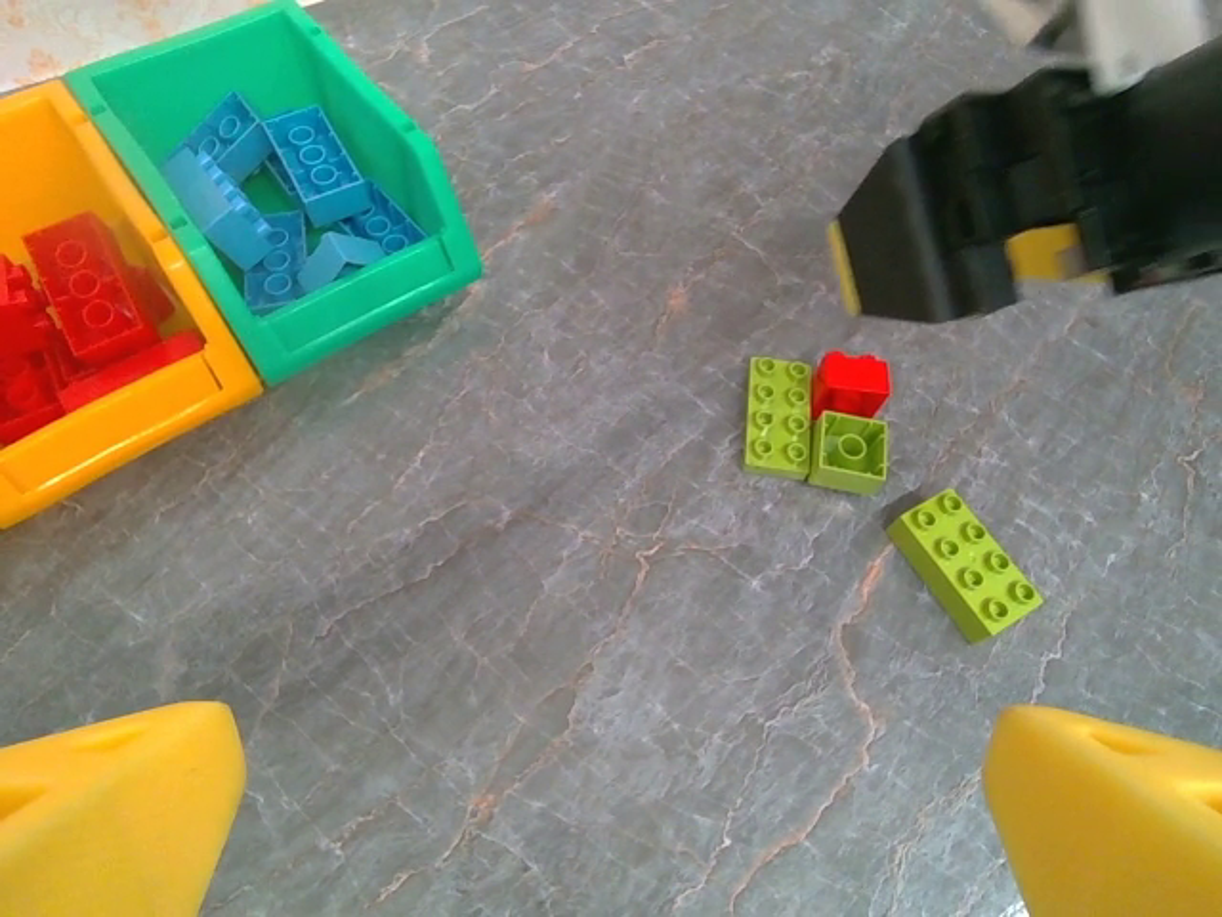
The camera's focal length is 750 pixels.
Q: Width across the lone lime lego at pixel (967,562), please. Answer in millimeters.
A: 38mm
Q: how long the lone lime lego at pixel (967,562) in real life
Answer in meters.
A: Estimated 0.064m.
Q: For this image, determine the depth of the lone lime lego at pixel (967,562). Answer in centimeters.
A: Somewhere near 33.6cm.
